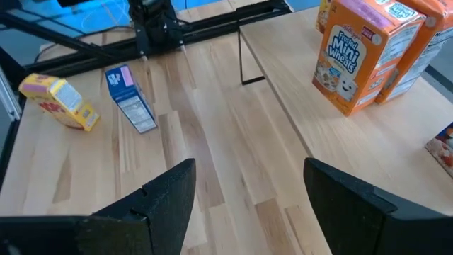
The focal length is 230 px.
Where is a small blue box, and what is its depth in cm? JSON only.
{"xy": [126, 94], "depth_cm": 39.4}
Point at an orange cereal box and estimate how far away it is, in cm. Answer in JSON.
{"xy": [436, 29], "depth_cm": 20.6}
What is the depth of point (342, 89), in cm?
27.3
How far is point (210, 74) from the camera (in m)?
0.567
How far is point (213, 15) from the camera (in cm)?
70.0
